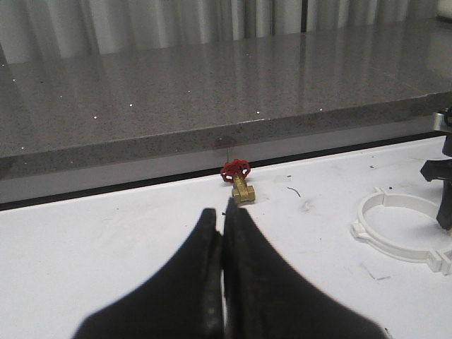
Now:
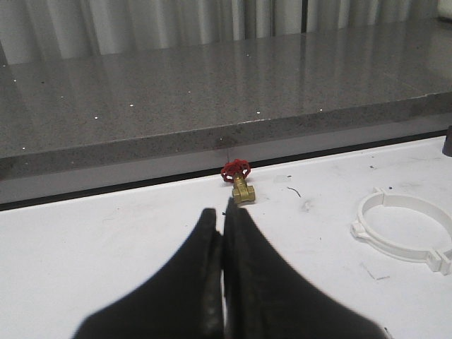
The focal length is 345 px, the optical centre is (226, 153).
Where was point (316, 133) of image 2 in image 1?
[316, 133]
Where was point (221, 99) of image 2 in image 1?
[221, 98]
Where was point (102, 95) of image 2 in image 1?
[101, 95]
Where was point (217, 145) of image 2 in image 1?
[217, 144]
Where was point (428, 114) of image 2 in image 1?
[428, 113]
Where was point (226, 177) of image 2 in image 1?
[226, 177]
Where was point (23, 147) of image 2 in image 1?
[22, 147]
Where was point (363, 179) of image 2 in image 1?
[363, 179]
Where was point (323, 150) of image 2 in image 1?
[322, 149]
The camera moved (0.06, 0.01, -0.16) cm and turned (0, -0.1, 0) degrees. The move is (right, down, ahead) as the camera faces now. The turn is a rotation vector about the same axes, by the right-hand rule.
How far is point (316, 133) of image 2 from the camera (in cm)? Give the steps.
Same point in image 1: (316, 133)
Lens distortion: small
Corrected for the turn = (316, 133) rotated by (0, 0.1, 0) degrees = (317, 133)
Parallax in x = 317 - 316 = 1 px, too small to triangulate
Depth ≈ 63.7 cm
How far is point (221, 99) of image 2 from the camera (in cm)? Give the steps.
Same point in image 1: (221, 98)
Lens distortion: small
Corrected for the turn = (221, 98) rotated by (0, 0.1, 0) degrees = (222, 98)
Parallax in x = 222 - 221 = 1 px, too small to triangulate
Depth ≈ 70.3 cm
